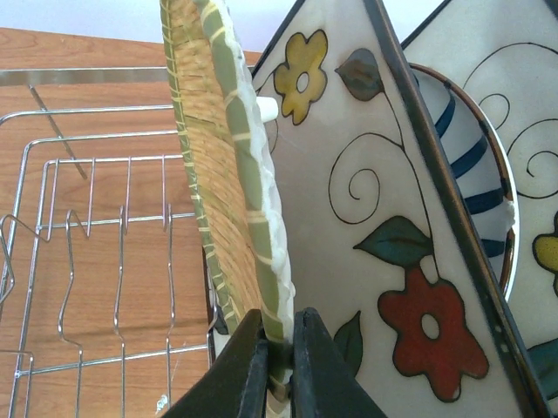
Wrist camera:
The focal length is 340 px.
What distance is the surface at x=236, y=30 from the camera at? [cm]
approx. 39.4 centimeters
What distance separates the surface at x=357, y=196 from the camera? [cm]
approx. 14.4 centimeters
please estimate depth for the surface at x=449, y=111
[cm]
approx. 16.6 centimeters
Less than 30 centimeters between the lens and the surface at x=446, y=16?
yes
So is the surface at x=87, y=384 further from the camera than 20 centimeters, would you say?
yes
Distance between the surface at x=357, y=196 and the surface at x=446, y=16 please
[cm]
approx. 13.2 centimeters
